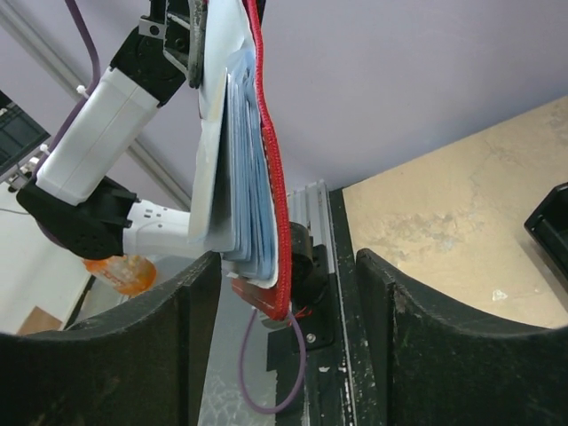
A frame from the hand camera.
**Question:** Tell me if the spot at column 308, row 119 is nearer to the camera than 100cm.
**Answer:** yep

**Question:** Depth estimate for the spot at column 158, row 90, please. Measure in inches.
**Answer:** Around 13.1in.

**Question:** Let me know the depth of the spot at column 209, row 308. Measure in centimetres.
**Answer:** About 12.4cm.

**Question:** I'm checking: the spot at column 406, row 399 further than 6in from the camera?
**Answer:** nope

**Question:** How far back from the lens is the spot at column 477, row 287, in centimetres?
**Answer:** Around 46.5cm.

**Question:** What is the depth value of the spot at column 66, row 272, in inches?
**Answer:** Around 108.9in.

